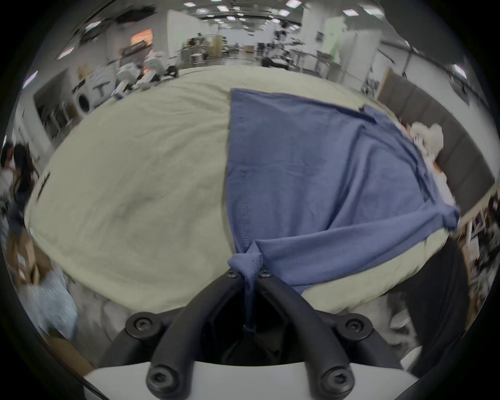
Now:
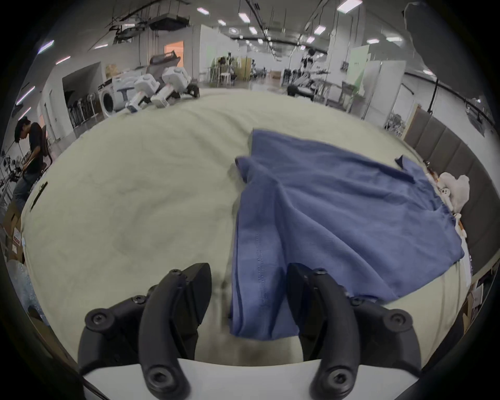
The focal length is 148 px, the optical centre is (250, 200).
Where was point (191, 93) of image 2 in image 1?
[171, 74]
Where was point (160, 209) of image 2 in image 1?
[175, 133]
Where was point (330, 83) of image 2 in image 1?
[305, 54]
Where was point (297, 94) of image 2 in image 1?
[271, 65]
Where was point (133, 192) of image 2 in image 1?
[150, 132]
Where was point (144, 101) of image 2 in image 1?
[127, 88]
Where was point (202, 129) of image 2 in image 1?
[191, 94]
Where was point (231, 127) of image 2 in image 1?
[214, 91]
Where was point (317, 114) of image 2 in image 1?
[286, 78]
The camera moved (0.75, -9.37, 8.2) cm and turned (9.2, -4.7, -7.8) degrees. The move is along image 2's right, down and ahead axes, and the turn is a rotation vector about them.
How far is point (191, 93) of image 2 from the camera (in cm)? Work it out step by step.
Match in image 1: (171, 74)
Lens distortion: too large to triangulate
Estimated depth ≈ 53.3 cm
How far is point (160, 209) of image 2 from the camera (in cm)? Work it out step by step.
Match in image 1: (175, 133)
Lens distortion: too large to triangulate
Estimated depth ≈ 13.5 cm
